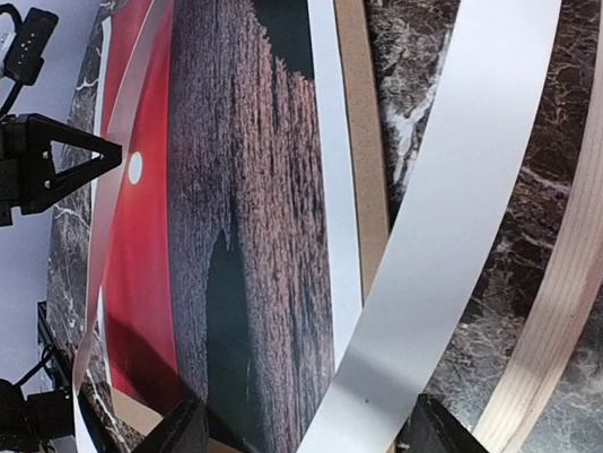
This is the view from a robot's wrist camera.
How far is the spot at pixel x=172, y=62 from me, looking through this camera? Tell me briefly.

Looks like 10.5 in.

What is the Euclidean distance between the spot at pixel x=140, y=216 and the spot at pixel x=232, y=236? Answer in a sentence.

I'd say 4.4 in.

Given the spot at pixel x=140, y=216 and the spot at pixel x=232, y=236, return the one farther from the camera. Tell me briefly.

The spot at pixel x=140, y=216.

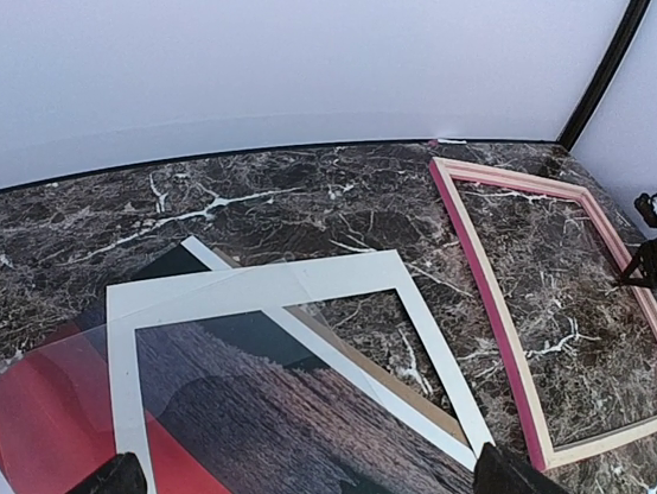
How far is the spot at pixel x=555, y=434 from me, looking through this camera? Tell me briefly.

Looks like 13.1 in.

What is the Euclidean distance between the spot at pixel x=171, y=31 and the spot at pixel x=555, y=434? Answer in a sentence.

I'd say 22.9 in.

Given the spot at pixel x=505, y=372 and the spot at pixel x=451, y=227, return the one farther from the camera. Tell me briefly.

The spot at pixel x=451, y=227.

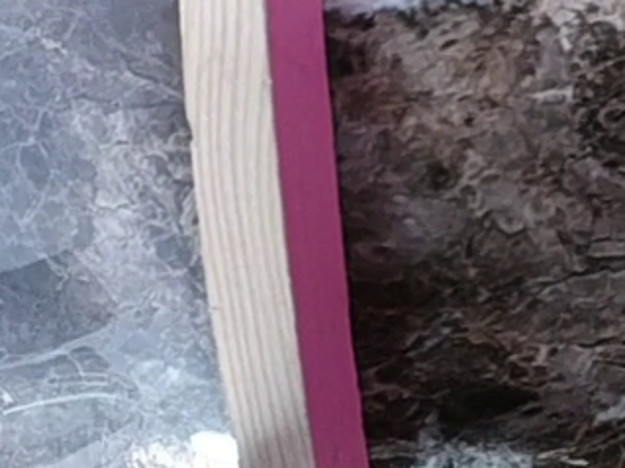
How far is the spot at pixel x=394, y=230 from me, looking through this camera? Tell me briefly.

Looks like 4.2 in.

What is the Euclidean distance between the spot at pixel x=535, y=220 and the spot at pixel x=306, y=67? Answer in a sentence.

I'd say 1.7 in.

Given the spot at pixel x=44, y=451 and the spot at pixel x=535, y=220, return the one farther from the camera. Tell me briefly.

The spot at pixel x=44, y=451.

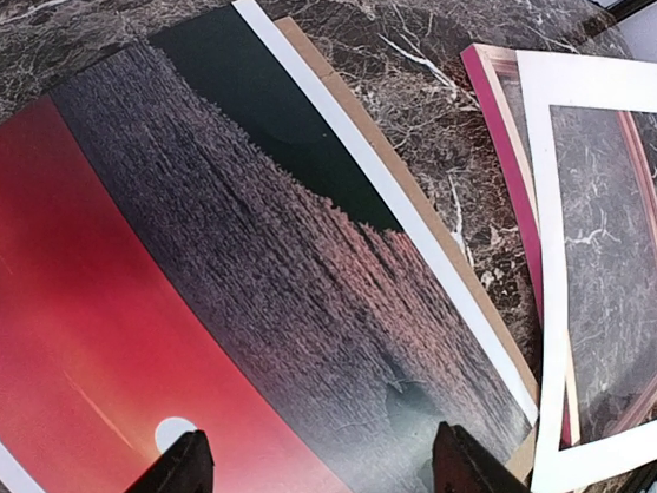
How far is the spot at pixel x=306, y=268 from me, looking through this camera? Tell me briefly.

Looks like 9.0 in.

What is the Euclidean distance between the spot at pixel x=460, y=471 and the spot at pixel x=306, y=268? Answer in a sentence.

I'd say 6.5 in.

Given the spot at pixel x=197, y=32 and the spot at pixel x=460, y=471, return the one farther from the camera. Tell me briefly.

The spot at pixel x=197, y=32.

